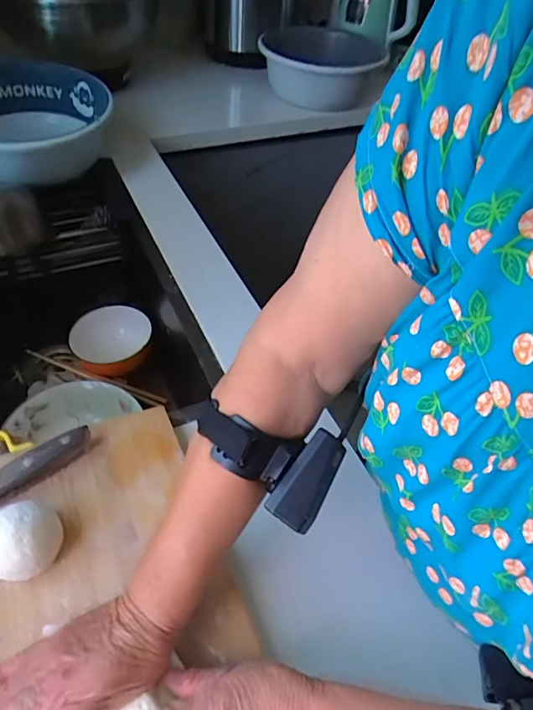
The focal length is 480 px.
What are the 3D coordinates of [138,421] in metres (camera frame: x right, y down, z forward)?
(-0.138, 0.072, 0.516)

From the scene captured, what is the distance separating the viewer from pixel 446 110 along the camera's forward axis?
208 millimetres

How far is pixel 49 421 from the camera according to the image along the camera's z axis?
2.432 ft

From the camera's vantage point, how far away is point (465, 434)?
0.760 ft

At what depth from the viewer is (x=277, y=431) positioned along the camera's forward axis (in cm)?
33.9

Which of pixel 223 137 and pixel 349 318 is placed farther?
pixel 223 137

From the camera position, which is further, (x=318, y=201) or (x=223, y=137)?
(x=318, y=201)

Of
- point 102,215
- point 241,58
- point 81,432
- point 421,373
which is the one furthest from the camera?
point 241,58

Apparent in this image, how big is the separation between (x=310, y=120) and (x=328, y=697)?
1.174m

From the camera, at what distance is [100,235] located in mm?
827

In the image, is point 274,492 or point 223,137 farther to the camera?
point 223,137

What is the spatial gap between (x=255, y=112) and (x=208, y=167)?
0.561ft

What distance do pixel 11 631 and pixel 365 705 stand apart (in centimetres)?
27.5

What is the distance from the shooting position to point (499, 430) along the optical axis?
22.1cm

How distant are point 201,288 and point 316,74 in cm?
58.0

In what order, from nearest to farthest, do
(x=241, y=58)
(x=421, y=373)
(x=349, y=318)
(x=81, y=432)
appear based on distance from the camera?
(x=421, y=373) < (x=349, y=318) < (x=81, y=432) < (x=241, y=58)

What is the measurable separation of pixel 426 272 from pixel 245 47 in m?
1.301

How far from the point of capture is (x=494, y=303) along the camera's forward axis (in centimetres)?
20.6

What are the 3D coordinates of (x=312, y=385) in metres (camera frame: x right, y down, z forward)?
(0.033, 0.022, 0.344)

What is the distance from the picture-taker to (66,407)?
75.1 centimetres

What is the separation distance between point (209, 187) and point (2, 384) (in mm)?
649

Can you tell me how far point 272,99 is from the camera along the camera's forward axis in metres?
1.122

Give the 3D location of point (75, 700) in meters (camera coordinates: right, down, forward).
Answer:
(-0.121, 0.219, 0.303)
